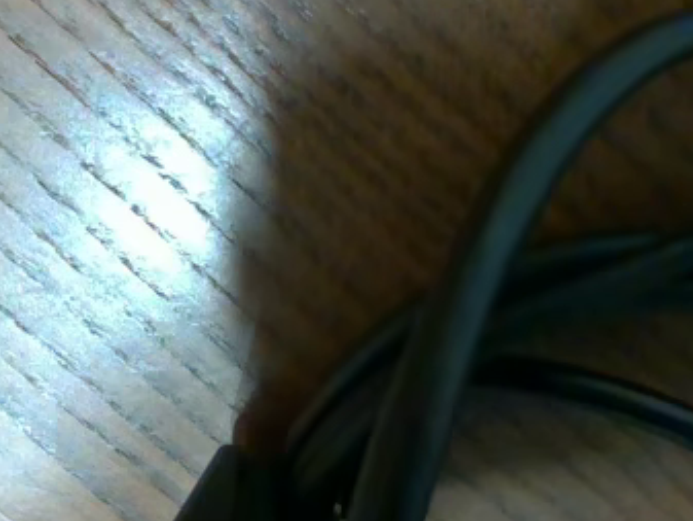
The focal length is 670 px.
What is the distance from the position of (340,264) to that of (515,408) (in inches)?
1.20

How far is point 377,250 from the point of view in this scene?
0.082 meters

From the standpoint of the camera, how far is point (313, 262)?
84mm

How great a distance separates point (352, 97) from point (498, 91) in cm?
1.6

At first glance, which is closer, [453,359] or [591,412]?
[453,359]

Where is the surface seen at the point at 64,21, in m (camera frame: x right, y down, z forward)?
(-0.032, -0.027, 0.073)

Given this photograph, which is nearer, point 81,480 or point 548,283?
point 548,283

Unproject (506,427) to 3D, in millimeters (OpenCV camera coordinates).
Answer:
(21, 22, 91)

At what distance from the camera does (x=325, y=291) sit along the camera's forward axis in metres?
0.085

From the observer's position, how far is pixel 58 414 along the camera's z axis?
9.7cm

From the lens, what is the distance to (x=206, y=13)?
0.072 metres

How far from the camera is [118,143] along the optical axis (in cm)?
7.9

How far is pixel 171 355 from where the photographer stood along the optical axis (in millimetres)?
91

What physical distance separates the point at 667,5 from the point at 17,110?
2.88 inches

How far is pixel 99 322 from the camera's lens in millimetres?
90

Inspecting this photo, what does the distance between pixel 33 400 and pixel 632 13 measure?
92 mm

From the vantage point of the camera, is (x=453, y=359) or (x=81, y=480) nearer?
(x=453, y=359)

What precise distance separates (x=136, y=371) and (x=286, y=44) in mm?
50

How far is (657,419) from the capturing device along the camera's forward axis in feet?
0.286

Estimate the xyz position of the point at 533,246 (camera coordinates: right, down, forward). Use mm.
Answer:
(22, -2, 80)
